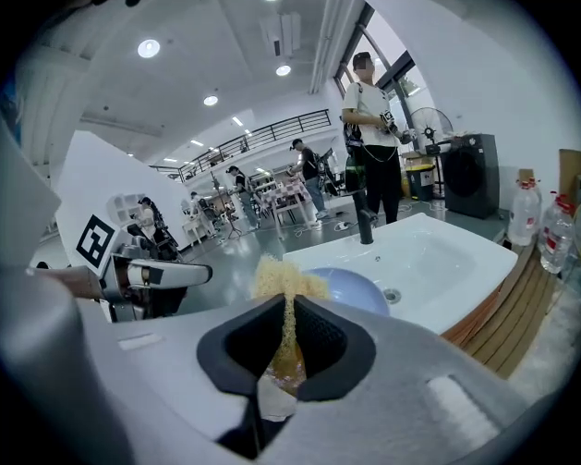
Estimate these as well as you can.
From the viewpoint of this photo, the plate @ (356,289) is 0.8 ft away.
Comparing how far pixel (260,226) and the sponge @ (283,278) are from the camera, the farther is pixel (260,226).
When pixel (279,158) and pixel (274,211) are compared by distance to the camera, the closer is pixel (274,211).
